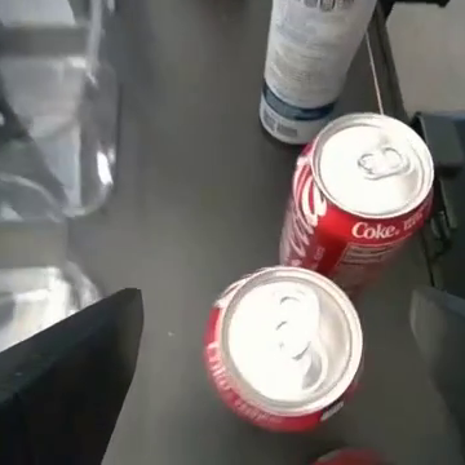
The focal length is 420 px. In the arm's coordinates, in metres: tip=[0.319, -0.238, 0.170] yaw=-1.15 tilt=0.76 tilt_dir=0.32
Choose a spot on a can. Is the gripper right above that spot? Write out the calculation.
Can: pixel (284, 337)
Where the gripper would land: (258, 343)
Offset right in the picture ≈ 0.010 m
Offset up in the picture ≈ 0.002 m
Picture right, in the arm's axes = (cos(yaw), sin(yaw)) = (cos(-1.15), sin(-1.15)) = (0.408, -0.913)
Picture up, in the arm's axes = (-sin(yaw), cos(yaw)) = (0.913, 0.408)
Move = offset right * picture right + offset up * picture up = 0.010 * (0.408, -0.913) + 0.002 * (0.913, 0.408) = (0.006, -0.008) m
Goal = tip + move = (0.319, -0.238) + (0.006, -0.008) = (0.325, -0.246) m
Distance to move = sqrt(0.006^2 + (-0.008)^2) = 0.010 m
Lined up (within 0.02 m)? 0.010 < 0.02, so yes
